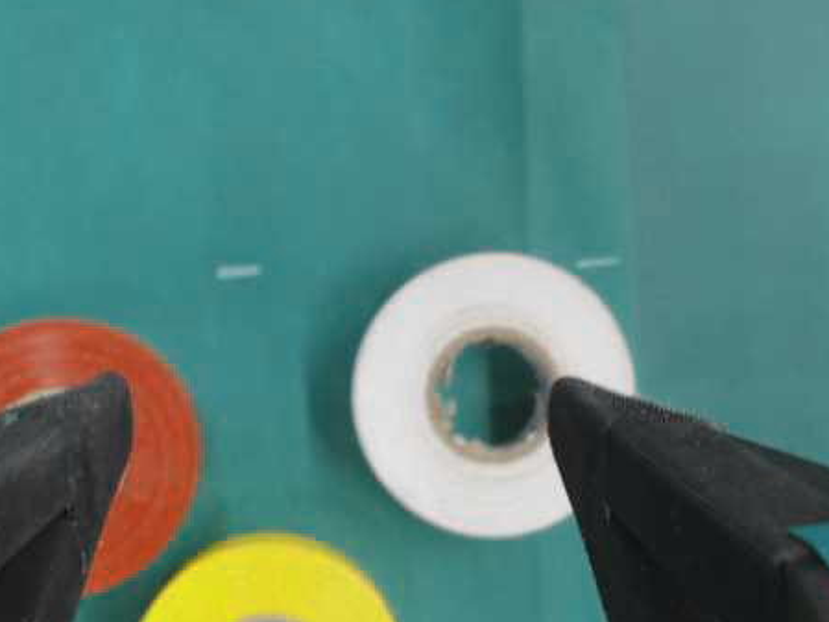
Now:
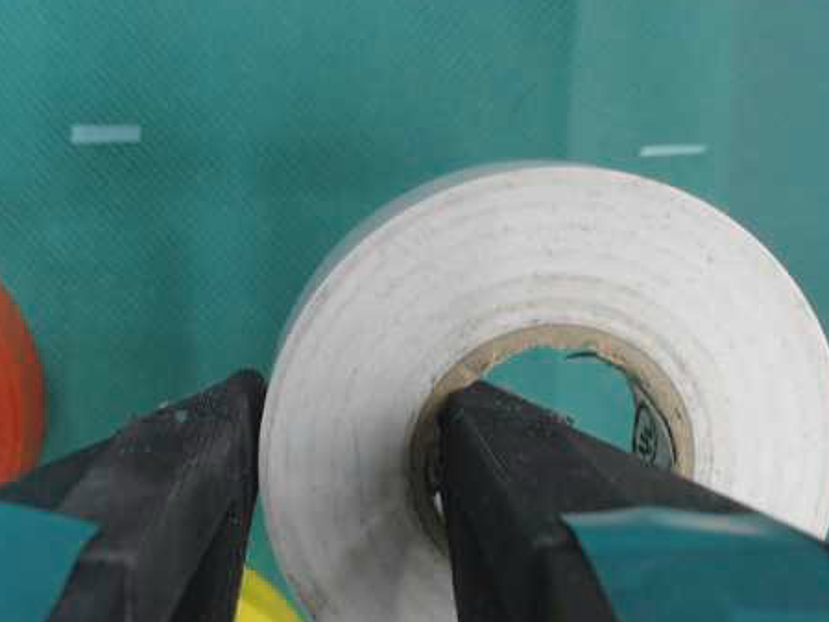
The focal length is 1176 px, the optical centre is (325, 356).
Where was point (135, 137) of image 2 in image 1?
[256, 273]
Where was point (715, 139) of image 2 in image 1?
[628, 254]
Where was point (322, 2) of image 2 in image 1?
[370, 183]
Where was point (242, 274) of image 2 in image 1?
[327, 355]
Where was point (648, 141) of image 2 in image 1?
[581, 255]
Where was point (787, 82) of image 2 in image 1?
[672, 215]
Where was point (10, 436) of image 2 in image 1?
[187, 461]
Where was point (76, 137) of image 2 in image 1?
[220, 275]
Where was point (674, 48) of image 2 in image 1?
[596, 198]
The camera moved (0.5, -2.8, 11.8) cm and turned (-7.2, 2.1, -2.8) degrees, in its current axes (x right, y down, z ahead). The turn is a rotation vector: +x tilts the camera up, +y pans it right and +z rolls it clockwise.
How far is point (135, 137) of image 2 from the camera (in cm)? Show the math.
Same point in image 1: (256, 273)
Lens distortion: small
With the camera's turn undone = (256, 273) rotated by (7.2, -2.1, 2.8) degrees = (219, 118)
Disparity in x = 219 - 135 = 84 px
Pixels from centre = 219 - 325 = -106 px
Depth = (focal length · move right - pixels from centre · move ahead) / disparity = (1176 · 0.5 - (-106) · 11.8) / 84 = (588 - (-1250.8)) / 84 = 1838.8 / 84 = 21.9 cm
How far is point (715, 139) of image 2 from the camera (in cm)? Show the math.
Same point in image 1: (628, 254)
Lens distortion: small
With the camera's turn undone = (628, 254) rotated by (7.2, -2.1, 2.8) degrees = (596, 118)
Disparity in x = 596 - 715 = -119 px
Pixels from centre = 596 - 325 = 271 px
Depth = (focal length · move right - pixels from centre · move ahead) / disparity = (1176 · 0.5 - 271 · 11.8) / (-119) = (588 - 3197.8) / (-119) = -2609.8 / (-119) = 21.9 cm
